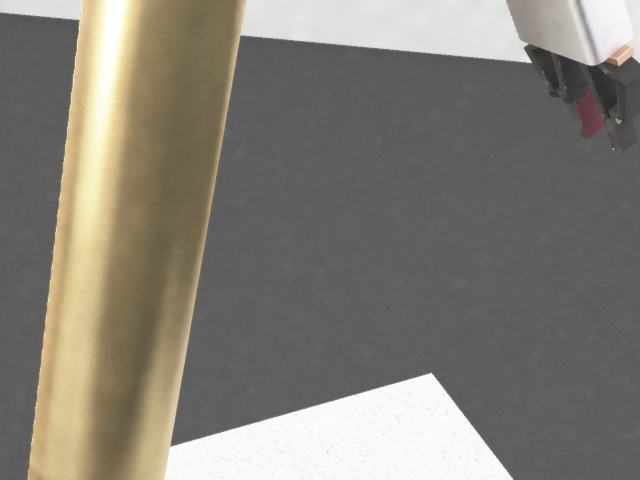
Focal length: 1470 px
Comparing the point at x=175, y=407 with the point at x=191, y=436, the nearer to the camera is the point at x=175, y=407.
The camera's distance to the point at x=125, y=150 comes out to 72.3 centimeters.
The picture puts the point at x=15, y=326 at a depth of 270.5 centimeters.
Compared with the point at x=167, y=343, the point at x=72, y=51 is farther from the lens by 276.0 centimeters.
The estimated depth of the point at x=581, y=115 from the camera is 103.2 centimeters.
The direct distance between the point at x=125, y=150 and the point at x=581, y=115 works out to 41.9 centimeters.
